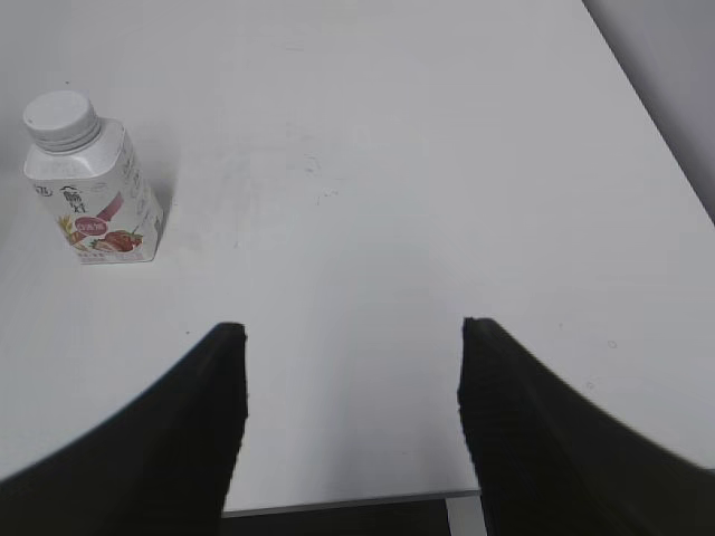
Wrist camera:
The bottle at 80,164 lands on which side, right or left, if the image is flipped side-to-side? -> right
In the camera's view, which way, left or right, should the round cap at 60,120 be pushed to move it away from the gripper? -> left
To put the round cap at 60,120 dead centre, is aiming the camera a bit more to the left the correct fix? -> yes
